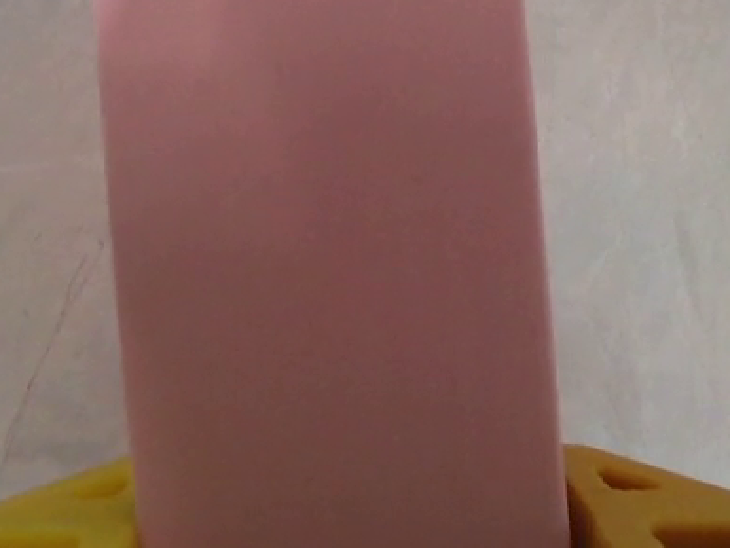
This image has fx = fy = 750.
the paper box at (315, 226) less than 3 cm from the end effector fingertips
No
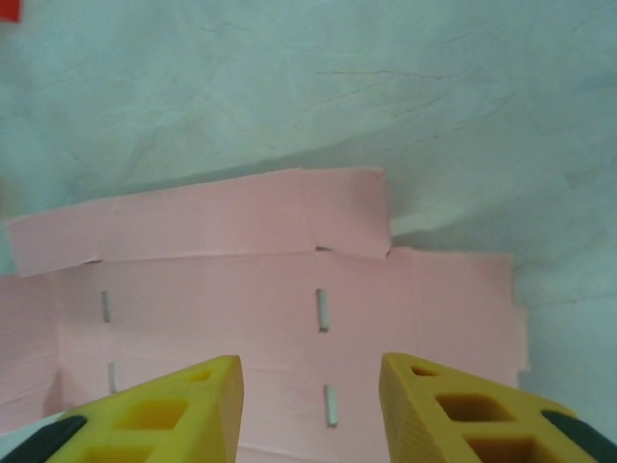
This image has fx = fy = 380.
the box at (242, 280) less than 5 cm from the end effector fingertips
No
